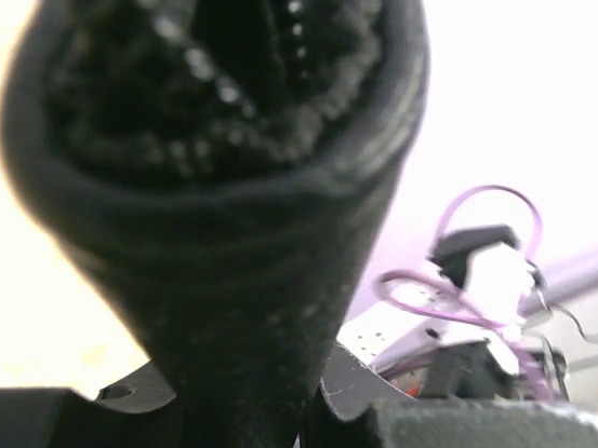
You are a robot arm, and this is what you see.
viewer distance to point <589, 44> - 65 cm.
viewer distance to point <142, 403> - 6 cm.
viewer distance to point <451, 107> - 71 cm.
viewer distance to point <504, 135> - 72 cm.
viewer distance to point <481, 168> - 76 cm.
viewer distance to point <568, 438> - 3 cm.
